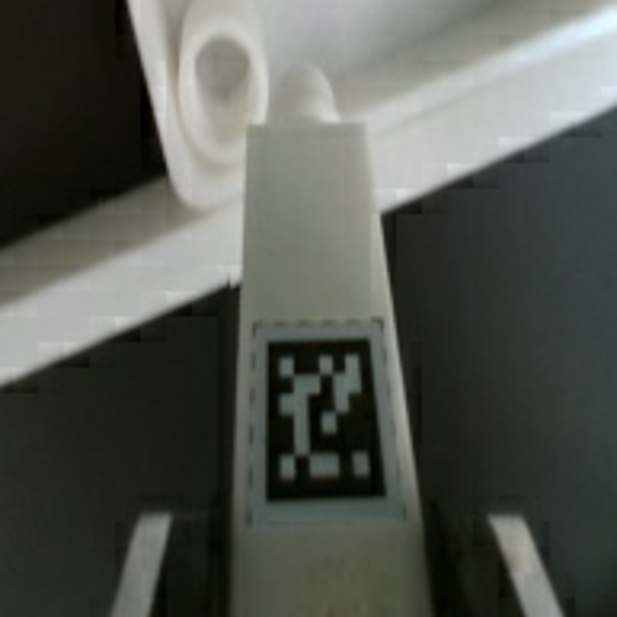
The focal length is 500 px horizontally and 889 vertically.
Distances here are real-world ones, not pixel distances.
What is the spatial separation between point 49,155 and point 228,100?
0.077 meters

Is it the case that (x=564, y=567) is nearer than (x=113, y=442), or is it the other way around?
(x=113, y=442)

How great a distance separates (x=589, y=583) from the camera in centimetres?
38.6

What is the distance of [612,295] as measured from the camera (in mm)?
288

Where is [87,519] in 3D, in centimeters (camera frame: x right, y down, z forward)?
(-12.3, 6.6, 28.1)

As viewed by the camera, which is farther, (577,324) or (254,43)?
(577,324)

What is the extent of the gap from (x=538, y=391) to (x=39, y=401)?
10.86 inches

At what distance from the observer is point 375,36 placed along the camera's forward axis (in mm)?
214

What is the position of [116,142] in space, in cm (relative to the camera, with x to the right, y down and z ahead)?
(-8.1, -4.0, 21.2)

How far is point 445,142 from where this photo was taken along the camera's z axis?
207mm

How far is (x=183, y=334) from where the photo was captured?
0.249 metres

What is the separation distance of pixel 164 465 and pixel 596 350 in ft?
0.825

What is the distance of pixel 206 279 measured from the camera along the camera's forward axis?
20.9cm

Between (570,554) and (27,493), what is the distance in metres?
0.355

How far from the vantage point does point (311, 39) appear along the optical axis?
0.689 feet

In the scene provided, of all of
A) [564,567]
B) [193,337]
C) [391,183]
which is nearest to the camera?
[391,183]

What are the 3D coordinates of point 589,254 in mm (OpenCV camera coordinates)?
(151, -17, 275)

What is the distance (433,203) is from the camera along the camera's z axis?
9.76 inches

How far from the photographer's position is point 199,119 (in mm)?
192

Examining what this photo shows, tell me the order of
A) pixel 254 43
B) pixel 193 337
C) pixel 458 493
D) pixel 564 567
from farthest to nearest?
pixel 564 567 > pixel 458 493 > pixel 193 337 > pixel 254 43

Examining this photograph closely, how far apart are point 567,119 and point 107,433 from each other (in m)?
0.233

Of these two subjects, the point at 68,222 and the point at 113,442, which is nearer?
the point at 68,222

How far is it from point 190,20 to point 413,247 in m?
0.126
